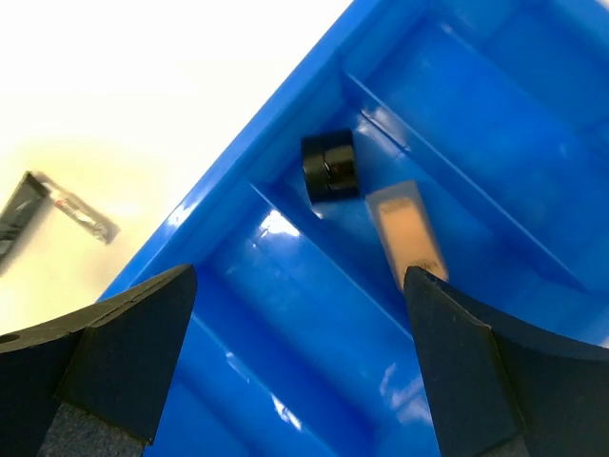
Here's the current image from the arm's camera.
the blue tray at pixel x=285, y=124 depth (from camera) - 0.203 m
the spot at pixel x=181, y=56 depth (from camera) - 0.280 m
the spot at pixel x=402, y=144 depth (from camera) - 0.245 m
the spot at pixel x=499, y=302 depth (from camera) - 0.252 m
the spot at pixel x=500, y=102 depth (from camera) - 0.248 m
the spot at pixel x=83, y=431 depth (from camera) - 0.079 m
